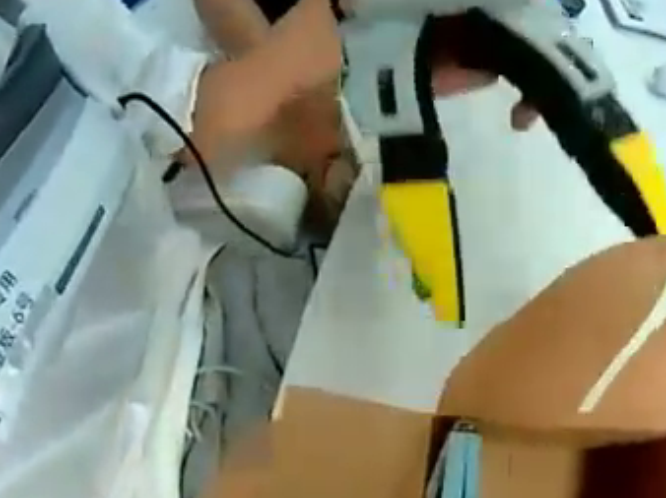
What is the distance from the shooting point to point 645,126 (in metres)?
0.266

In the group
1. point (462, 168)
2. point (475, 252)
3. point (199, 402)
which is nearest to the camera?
point (475, 252)

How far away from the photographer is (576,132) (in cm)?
13.4

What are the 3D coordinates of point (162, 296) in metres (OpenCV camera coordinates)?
(-0.150, 0.034, 0.339)

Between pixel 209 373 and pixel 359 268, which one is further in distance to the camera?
pixel 209 373

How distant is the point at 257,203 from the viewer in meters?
0.432

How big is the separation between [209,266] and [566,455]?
0.363m

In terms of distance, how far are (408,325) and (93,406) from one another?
0.771 ft

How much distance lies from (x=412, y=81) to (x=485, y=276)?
13.7 cm

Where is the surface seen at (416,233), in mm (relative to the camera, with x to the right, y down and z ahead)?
(25, -5, 125)

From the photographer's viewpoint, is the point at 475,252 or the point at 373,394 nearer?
the point at 373,394

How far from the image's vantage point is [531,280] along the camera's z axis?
0.222 m

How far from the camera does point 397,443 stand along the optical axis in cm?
11.8

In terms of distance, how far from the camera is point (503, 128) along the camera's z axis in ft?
0.964

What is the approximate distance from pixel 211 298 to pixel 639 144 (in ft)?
1.215

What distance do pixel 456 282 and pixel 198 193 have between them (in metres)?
0.375

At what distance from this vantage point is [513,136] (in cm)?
28.7

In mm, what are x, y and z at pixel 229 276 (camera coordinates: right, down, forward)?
(-105, 25, 413)

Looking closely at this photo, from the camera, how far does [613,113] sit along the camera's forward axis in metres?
0.121

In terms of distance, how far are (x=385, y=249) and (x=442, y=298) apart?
139 mm

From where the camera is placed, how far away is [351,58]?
14.2 centimetres

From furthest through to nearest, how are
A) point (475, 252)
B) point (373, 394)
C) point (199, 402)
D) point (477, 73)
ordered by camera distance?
1. point (199, 402)
2. point (475, 252)
3. point (373, 394)
4. point (477, 73)

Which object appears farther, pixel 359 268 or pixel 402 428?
pixel 359 268
